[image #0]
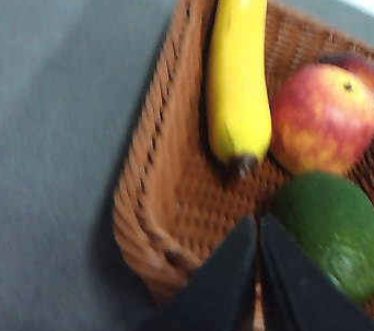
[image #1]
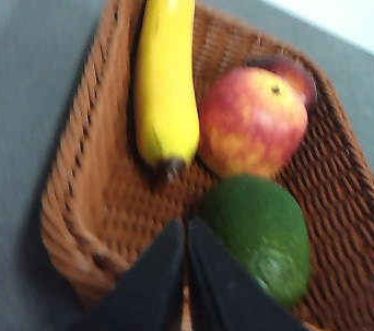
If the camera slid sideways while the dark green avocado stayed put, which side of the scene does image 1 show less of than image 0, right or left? Left
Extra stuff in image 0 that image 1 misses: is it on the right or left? Left
